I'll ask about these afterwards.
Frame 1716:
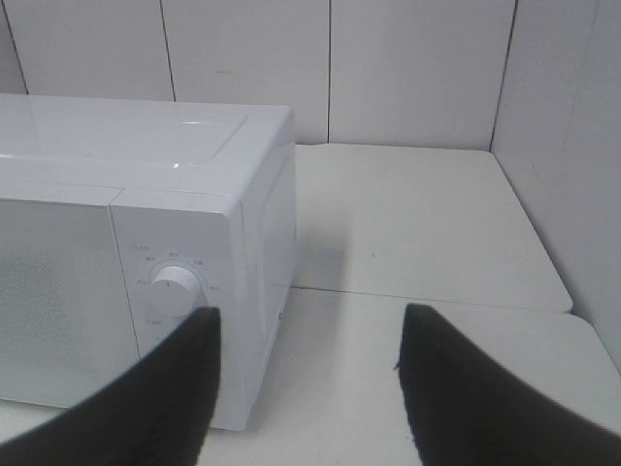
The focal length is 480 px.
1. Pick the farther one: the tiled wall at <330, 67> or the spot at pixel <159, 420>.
The tiled wall at <330, 67>
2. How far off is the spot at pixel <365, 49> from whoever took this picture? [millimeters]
1034mm
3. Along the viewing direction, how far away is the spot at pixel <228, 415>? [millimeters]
458mm
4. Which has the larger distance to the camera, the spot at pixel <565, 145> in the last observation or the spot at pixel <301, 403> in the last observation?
The spot at pixel <565, 145> in the last observation
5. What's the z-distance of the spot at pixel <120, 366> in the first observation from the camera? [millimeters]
447mm
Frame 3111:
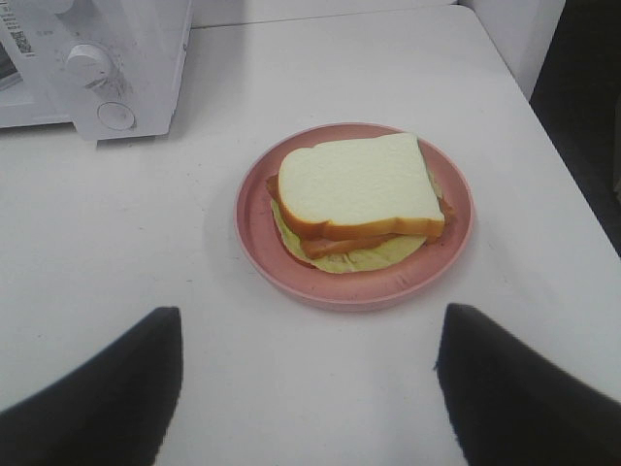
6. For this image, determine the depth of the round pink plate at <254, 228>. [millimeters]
437mm
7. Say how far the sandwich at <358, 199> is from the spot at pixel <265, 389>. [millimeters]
164mm
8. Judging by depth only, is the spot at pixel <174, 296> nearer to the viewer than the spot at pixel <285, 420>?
No
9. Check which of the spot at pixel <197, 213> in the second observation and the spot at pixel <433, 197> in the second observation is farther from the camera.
The spot at pixel <197, 213> in the second observation
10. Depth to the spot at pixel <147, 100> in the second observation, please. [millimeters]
486mm
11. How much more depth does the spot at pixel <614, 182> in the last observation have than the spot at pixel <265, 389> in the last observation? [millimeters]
1093mm
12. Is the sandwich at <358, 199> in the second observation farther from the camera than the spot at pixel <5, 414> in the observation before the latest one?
No
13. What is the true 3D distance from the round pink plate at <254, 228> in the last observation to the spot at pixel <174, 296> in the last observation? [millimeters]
90mm
